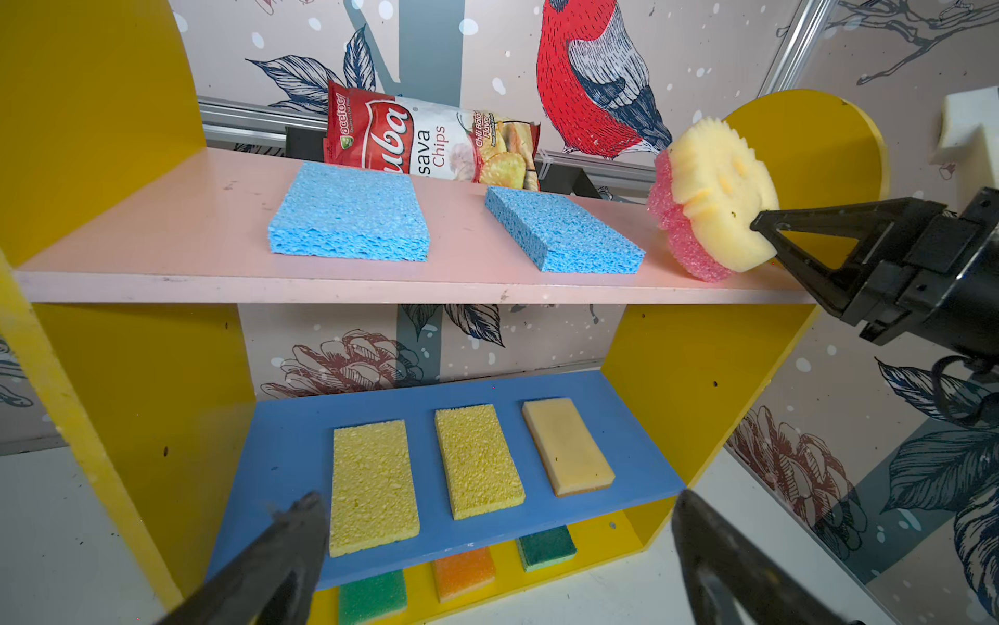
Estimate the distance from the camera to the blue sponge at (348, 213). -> About 19.3 centimeters
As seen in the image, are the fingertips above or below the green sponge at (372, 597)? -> Above
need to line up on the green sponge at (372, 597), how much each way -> 13.1 centimeters left, 34.4 centimeters down
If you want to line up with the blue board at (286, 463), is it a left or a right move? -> Left
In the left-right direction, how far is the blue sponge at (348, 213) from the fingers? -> 7.9 centimeters left
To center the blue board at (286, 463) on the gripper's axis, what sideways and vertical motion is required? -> 21.5 centimeters left, 21.1 centimeters down
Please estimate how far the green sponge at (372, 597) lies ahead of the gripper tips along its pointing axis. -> About 14.5 centimeters
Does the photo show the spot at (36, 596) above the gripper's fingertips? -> No
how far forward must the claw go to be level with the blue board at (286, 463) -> About 19.7 centimeters
